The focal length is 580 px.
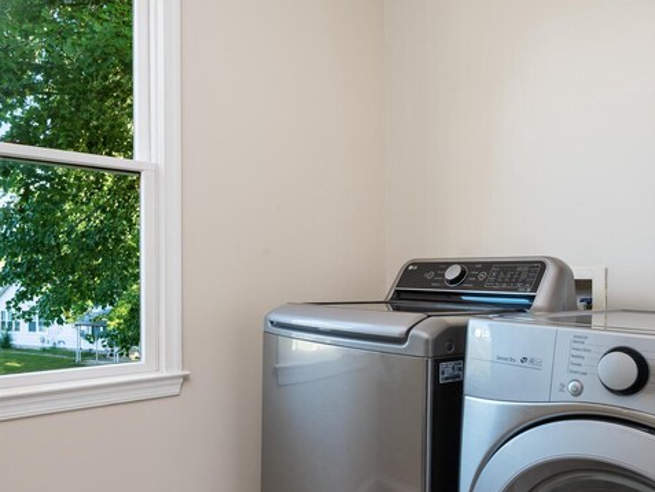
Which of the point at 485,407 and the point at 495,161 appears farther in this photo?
the point at 495,161

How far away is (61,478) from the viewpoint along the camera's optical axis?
1575mm

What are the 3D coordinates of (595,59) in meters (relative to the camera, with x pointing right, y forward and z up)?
(0.82, 1.82, 0.57)

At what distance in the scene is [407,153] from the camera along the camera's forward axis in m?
2.39

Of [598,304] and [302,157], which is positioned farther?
[302,157]

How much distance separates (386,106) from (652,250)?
122 centimetres

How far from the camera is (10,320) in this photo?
5.22 ft

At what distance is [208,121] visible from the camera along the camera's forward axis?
1930mm

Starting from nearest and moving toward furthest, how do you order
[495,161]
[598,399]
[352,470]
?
[598,399]
[352,470]
[495,161]

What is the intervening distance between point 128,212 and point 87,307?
0.31 meters

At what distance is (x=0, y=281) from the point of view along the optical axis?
1576mm

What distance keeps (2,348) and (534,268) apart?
4.81 feet

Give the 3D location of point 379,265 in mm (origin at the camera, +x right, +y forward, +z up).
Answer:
(218, 2435, -85)

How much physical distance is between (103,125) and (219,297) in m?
0.64

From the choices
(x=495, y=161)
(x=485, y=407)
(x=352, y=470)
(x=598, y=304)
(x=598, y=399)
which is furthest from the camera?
(x=495, y=161)

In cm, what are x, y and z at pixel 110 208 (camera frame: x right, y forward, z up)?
(-66, 177, 11)

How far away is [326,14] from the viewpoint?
7.56ft

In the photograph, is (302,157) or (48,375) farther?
(302,157)

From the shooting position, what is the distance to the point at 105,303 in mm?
1757

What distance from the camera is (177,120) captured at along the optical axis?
184cm

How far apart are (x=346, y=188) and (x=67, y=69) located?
1069 millimetres

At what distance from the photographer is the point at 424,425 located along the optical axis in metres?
1.21

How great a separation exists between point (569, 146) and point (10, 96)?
1659 mm
